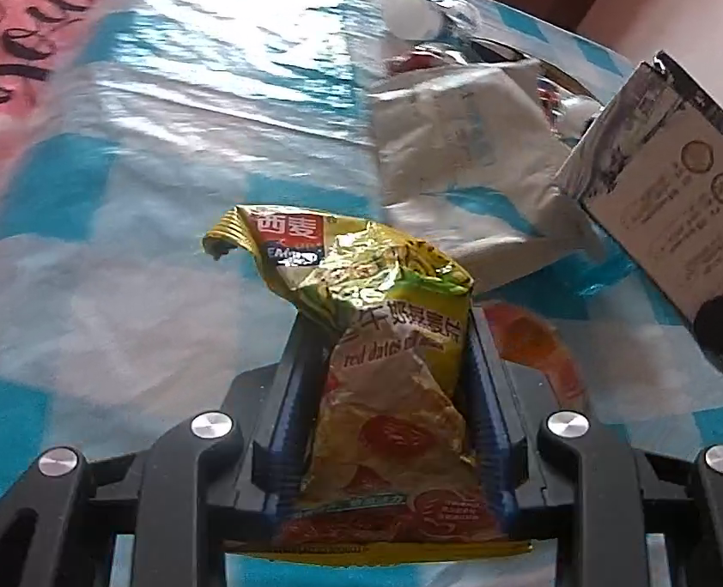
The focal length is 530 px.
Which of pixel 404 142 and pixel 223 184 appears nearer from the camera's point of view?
pixel 223 184

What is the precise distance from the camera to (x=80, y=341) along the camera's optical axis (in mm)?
153

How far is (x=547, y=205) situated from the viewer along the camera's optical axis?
210 mm

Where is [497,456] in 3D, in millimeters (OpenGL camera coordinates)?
(21, -27, -79)

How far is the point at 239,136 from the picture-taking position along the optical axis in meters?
0.231

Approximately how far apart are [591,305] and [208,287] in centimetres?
18.9

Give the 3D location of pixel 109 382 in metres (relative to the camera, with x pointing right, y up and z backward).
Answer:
(-0.078, -0.031, -0.150)

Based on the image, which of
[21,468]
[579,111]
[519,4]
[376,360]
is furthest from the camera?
[519,4]

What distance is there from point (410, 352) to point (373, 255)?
2.5 cm

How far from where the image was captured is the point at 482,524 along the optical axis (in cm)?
10.3

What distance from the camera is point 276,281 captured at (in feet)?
0.353

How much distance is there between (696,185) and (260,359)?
15.3 centimetres

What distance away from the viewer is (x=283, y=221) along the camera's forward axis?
0.118 m

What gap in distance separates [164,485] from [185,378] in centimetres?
9.5

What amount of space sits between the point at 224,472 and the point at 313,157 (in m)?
0.188

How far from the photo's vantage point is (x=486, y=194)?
0.222 metres

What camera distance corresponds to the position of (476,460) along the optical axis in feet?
0.303

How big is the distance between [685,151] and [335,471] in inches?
5.30

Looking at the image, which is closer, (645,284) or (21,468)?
(21,468)

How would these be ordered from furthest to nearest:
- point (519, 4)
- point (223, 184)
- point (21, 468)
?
point (519, 4) > point (223, 184) > point (21, 468)

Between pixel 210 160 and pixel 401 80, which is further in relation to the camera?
pixel 401 80

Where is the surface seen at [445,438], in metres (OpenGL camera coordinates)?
(0.015, -0.027, -0.094)

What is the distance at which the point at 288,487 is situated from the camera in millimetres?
82
